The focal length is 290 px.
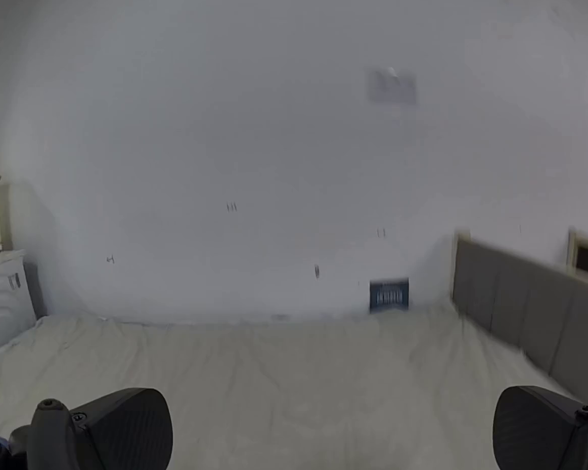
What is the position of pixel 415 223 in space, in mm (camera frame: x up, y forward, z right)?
(54, 1142, 514)

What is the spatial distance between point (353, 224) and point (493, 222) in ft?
2.249

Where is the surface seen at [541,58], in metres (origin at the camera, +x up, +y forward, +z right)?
(1.030, 0.978, 1.316)

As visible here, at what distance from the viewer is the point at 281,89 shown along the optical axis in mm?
1090

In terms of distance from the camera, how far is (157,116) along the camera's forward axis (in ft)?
3.661

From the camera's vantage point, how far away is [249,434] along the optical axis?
1.674 feet

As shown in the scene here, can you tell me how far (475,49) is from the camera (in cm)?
101.5

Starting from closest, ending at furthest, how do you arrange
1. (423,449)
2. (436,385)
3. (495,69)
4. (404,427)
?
(423,449)
(404,427)
(436,385)
(495,69)

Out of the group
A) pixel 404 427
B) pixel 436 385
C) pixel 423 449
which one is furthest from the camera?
pixel 436 385

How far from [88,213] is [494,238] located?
1.948 m

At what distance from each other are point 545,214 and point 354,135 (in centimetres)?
108.8

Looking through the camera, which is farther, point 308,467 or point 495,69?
point 495,69

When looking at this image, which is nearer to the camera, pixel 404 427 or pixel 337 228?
pixel 404 427

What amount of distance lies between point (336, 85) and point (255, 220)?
2.137 ft

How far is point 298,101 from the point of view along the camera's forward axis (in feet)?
3.594

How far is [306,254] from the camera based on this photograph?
1.174 metres

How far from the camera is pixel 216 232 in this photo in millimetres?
1173

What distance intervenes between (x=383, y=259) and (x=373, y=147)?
472mm

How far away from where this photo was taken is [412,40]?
1.034 metres

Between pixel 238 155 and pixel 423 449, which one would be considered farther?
pixel 238 155

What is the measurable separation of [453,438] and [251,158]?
1119 mm

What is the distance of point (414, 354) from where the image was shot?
749 mm

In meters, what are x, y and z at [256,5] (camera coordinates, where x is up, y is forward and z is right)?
(1.036, 1.036, -0.210)
